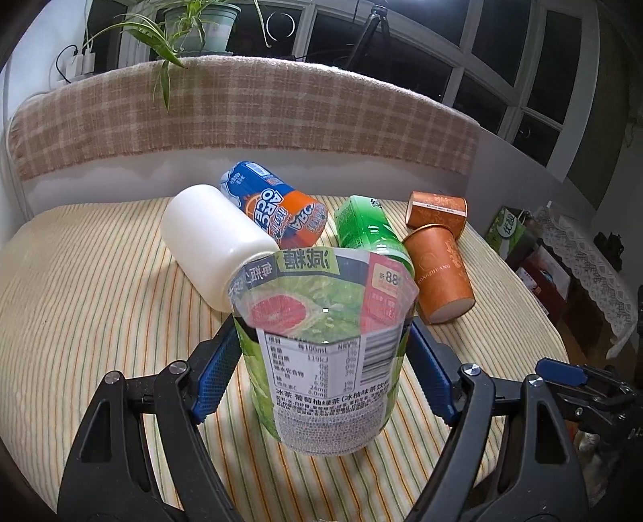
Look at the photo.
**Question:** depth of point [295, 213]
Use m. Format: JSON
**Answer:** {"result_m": 0.215}

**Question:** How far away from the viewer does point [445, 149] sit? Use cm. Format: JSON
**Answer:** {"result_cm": 42.1}

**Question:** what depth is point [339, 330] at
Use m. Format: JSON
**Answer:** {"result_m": 0.074}

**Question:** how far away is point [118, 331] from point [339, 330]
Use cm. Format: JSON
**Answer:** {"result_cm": 19.0}

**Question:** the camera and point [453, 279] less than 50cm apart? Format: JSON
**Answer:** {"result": true}

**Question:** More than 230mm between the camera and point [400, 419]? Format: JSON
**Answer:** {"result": false}

